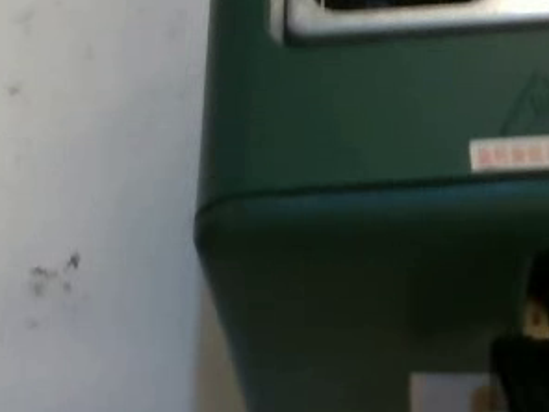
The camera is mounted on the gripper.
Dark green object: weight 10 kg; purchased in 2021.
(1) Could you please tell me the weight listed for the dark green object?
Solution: The dark green object's listed weight is 10 kg.
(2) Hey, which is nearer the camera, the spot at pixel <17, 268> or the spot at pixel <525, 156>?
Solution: the spot at pixel <525, 156>
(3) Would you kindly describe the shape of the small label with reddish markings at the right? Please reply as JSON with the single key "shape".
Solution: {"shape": "rectangular"}
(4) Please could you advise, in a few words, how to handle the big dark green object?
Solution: Move it slowly, keeping it steady.
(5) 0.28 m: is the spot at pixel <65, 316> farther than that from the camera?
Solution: yes
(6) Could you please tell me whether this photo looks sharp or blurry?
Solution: The photo looks rather blurry, with soft edges and little fine detail.
